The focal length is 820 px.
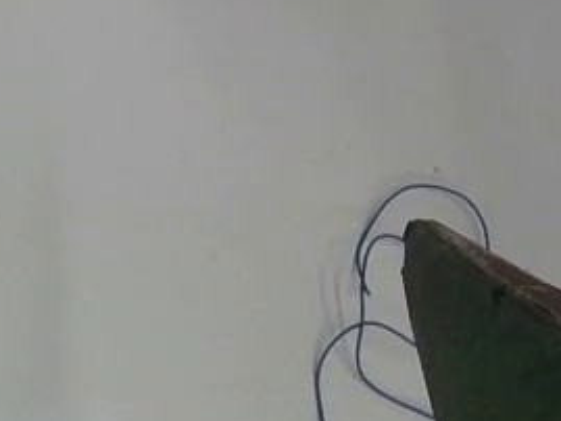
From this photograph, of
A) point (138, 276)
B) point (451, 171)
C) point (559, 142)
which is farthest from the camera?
point (559, 142)

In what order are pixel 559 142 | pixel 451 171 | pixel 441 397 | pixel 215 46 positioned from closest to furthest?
pixel 441 397 → pixel 215 46 → pixel 451 171 → pixel 559 142

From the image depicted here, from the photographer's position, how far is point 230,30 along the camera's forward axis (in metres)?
0.465

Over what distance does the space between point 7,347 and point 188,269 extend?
9.7cm

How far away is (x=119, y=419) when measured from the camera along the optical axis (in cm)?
37.7

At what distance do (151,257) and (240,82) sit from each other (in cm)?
11.7

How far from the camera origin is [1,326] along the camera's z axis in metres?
0.365

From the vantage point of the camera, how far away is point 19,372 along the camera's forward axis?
36.3 centimetres

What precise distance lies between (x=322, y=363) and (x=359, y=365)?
0.020m

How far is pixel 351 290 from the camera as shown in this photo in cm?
44.9

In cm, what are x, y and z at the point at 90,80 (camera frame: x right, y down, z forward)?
(-10.0, -6.9, 41.8)

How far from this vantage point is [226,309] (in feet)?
1.363

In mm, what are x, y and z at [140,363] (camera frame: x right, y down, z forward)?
(-67, 72, 389)

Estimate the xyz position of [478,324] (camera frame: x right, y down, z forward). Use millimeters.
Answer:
(27, 16, 121)

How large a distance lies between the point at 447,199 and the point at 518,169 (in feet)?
0.197

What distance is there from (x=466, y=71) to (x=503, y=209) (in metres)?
0.091

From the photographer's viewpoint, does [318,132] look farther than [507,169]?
No

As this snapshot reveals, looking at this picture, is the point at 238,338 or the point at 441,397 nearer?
the point at 441,397

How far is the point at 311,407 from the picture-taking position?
0.420 meters

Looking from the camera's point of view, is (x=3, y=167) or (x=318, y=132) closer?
(x=3, y=167)

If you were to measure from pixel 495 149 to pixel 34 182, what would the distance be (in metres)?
0.285

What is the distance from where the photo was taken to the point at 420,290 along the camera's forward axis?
14.6 cm

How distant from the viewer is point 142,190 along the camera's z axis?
41.4 cm
